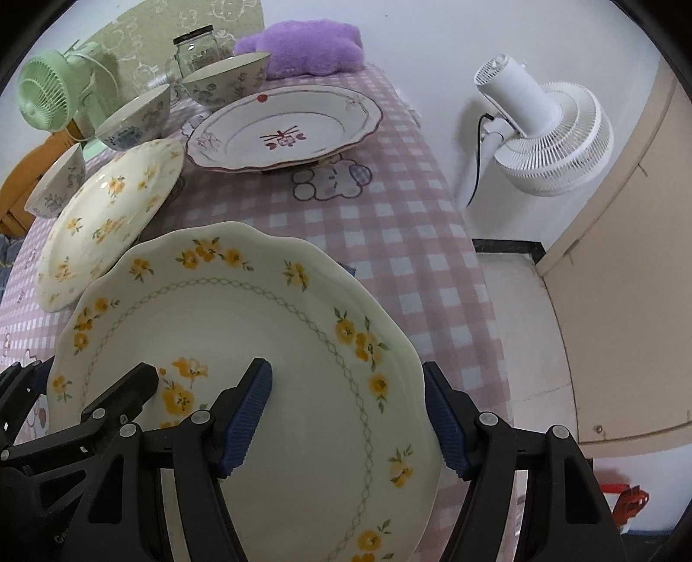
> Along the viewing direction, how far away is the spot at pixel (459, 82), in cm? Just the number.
40.5
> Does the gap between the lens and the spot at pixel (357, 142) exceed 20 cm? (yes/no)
no
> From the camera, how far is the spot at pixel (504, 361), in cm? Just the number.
12.9
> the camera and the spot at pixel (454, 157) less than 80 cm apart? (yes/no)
yes
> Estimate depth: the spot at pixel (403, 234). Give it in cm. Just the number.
16.6
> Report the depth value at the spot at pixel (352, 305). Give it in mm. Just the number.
110
